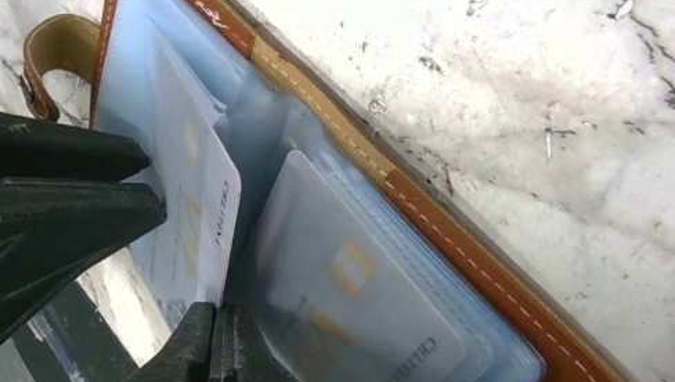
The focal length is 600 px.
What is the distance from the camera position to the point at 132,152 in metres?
0.168

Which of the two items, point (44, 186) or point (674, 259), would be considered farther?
point (44, 186)

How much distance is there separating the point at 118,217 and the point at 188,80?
0.043 meters

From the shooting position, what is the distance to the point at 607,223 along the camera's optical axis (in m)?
0.100

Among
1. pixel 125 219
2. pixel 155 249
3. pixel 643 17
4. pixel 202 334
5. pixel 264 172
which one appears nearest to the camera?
pixel 643 17

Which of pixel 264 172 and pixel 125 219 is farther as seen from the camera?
pixel 125 219

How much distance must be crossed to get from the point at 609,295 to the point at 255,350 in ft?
0.194

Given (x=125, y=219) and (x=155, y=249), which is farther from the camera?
(x=155, y=249)

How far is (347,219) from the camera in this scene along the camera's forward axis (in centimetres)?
11.9

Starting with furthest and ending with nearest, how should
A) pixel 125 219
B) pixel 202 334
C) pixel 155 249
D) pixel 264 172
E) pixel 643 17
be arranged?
pixel 155 249
pixel 125 219
pixel 264 172
pixel 202 334
pixel 643 17

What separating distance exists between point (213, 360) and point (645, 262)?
7.1 cm

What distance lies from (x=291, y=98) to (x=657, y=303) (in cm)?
7.8

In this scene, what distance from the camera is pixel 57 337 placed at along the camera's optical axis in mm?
292

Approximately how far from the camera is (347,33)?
12.3 cm

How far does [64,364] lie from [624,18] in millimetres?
291

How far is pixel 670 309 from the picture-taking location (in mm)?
97

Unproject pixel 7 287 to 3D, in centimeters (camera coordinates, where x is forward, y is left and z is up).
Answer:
(15.2, 9.0, -2.6)

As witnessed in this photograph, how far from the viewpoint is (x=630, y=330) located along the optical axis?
10.2 cm

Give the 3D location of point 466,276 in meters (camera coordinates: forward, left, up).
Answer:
(0.114, -0.023, -0.016)

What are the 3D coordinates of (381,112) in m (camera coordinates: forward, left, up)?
(0.123, -0.008, 0.015)

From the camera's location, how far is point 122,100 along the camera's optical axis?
17.1cm

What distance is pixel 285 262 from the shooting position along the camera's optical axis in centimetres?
13.5

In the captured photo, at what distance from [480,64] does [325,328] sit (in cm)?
6.2
